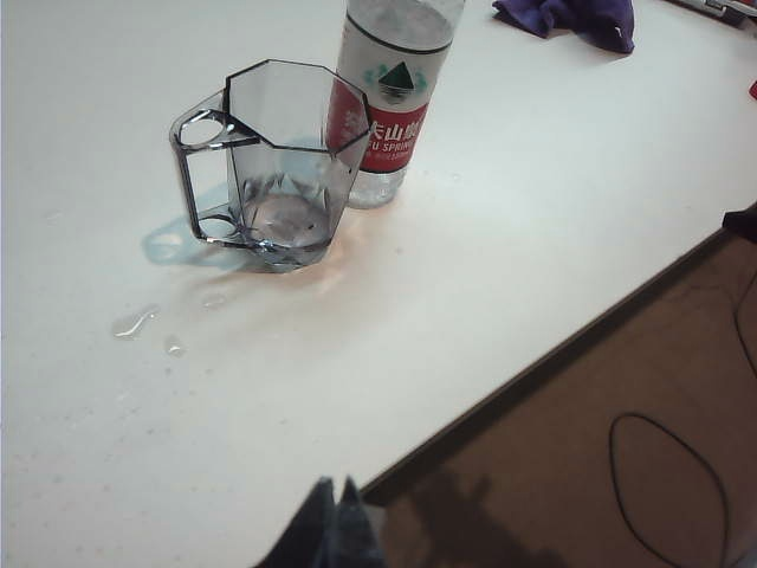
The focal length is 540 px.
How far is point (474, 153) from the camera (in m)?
0.477
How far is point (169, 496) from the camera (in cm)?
25.6
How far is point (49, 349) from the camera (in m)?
0.286
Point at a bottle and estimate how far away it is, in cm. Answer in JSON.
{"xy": [389, 102], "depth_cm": 32.8}
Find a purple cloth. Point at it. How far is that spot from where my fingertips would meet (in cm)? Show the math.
Where the fingertips would meet: pixel (336, 500), depth ≈ 9.5 cm
Purple cloth: pixel (569, 18), depth ≈ 65.3 cm
Forward = object depth − fingertip depth = 65.3 − 9.5 = 55.8 cm
Right of the fingertips ≈ 22.8 cm
Down from the fingertips ≈ -36.1 cm
Straight-line distance = √(forward² + right² + down²) = √(55.8² + 22.8² + (-36.1)²) = 70.3 cm
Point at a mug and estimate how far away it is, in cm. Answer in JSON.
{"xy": [278, 166], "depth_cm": 28.6}
